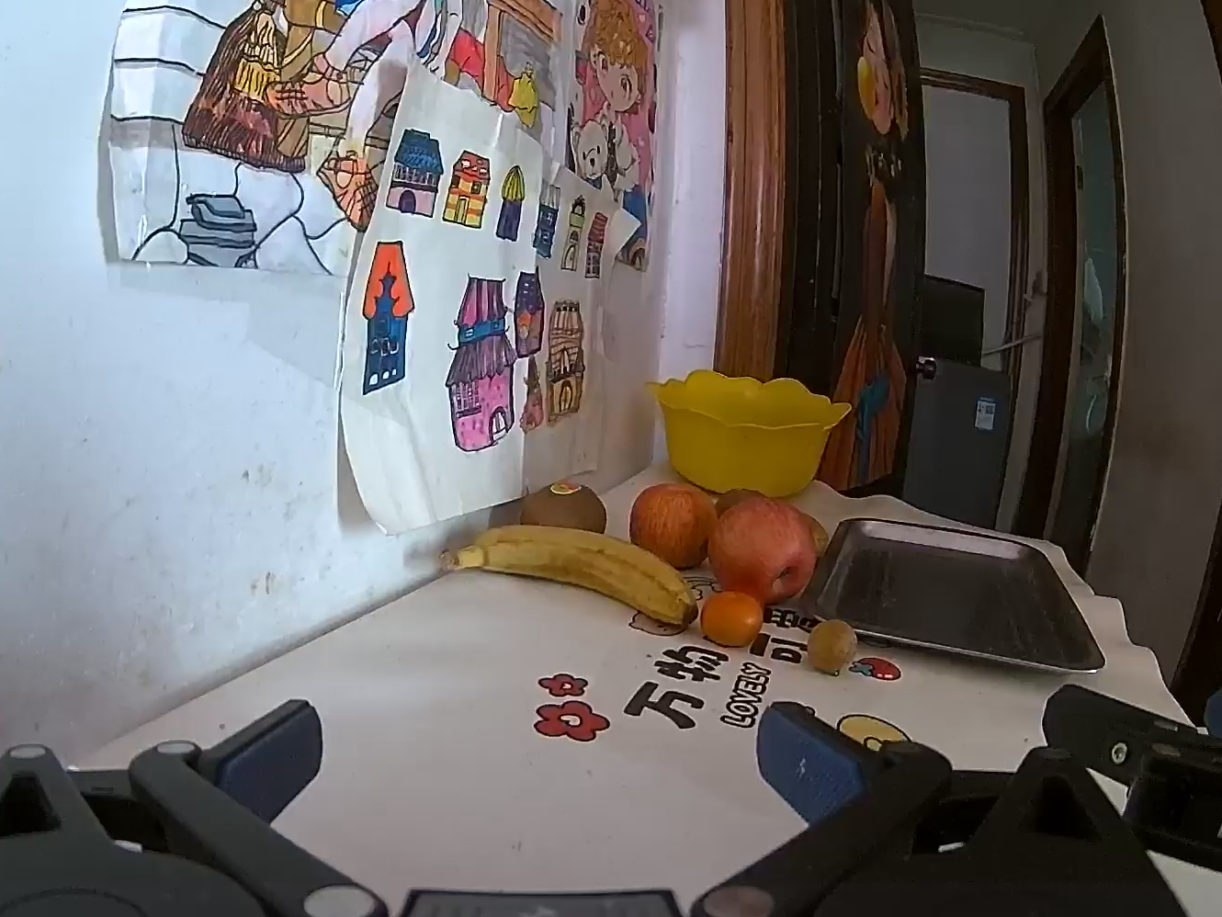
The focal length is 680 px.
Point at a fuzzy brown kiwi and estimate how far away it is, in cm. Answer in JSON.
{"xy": [564, 509], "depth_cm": 46.6}
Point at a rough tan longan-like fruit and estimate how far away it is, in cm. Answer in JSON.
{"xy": [833, 645], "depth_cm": 32.3}
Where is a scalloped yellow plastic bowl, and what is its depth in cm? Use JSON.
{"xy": [751, 434], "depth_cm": 62.0}
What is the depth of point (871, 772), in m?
0.085
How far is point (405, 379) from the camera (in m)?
0.360
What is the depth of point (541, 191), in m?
0.455
